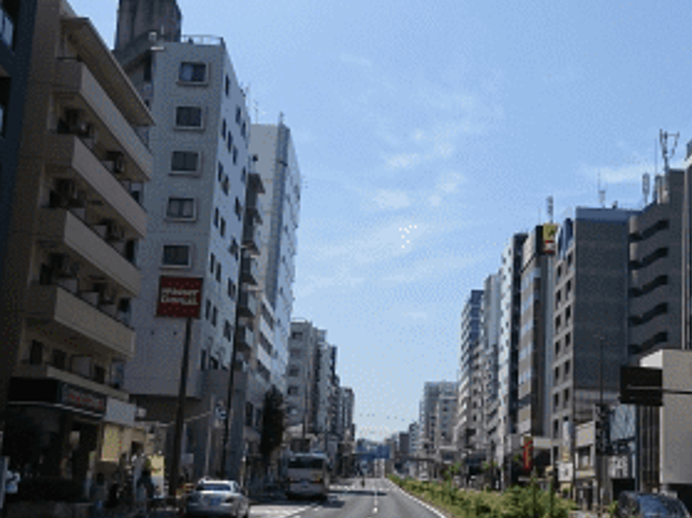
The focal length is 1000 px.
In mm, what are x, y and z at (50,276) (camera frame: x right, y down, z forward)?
(-11659, 706, 39750)

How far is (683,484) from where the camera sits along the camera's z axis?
69.6m

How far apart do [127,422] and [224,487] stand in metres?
12.8

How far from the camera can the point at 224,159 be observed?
71822mm

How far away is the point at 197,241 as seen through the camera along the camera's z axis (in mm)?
66981

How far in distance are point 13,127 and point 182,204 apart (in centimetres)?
3344

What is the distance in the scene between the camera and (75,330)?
39.9m

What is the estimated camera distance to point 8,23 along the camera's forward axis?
3394cm

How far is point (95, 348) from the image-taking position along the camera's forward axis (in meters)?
44.6

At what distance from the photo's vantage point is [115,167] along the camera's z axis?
47.1 m

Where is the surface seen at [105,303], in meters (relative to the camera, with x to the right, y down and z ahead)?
(-11.32, 2.12, 47.28)

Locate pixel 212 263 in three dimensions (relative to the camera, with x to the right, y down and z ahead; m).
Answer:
(-9.25, 0.38, 69.32)

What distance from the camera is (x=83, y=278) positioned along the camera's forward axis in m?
43.6

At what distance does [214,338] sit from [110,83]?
29.4m

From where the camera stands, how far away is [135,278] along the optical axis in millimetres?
47654
